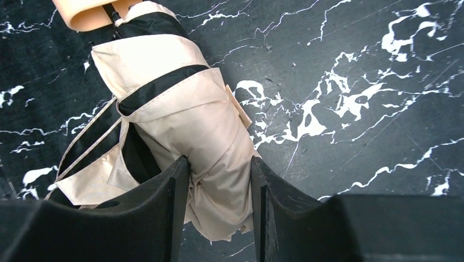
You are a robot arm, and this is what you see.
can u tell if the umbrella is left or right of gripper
left
